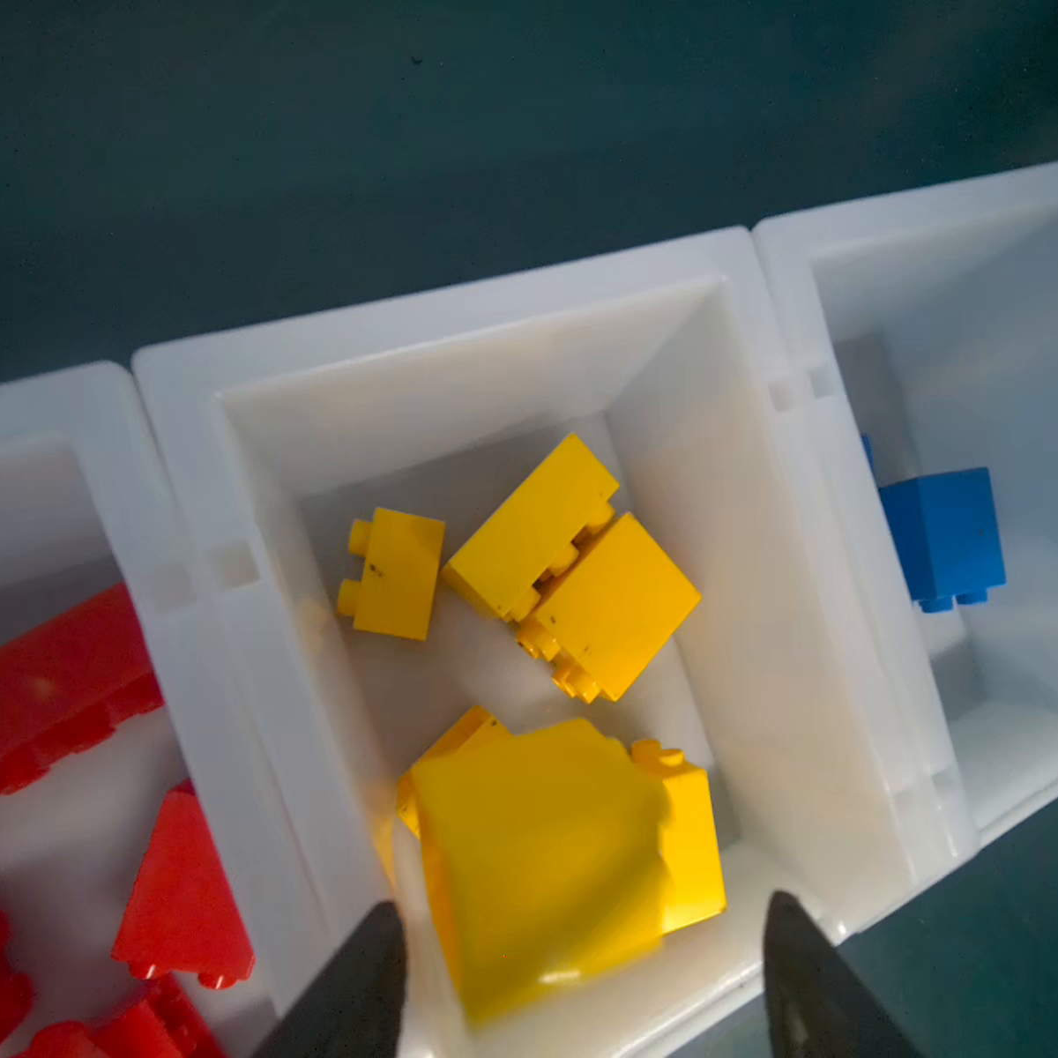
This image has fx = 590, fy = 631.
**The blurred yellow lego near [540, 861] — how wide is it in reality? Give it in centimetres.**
5.1 cm

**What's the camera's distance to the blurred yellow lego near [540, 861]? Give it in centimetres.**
12.4 cm

